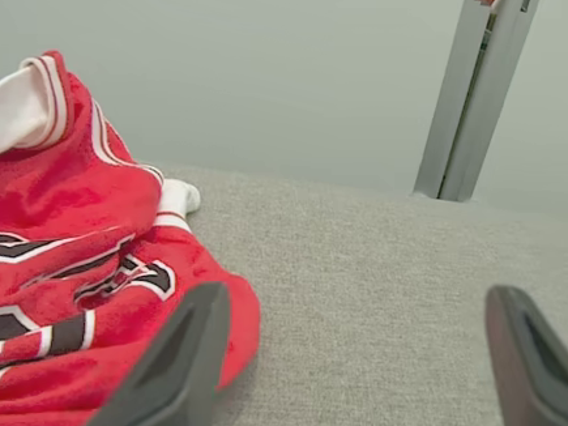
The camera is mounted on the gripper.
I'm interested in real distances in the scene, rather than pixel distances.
dist the spot at (x=554, y=154) to the spot at (x=509, y=144): 58 millimetres
distance the spot at (x=427, y=384) to the spot at (x=355, y=387): 33 millimetres
the spot at (x=355, y=387) distance to camera: 264 millimetres
distance from camera to the spot at (x=286, y=282): 326 millimetres
spatial distance the spot at (x=255, y=132) to the spot at (x=286, y=282): 452 millimetres
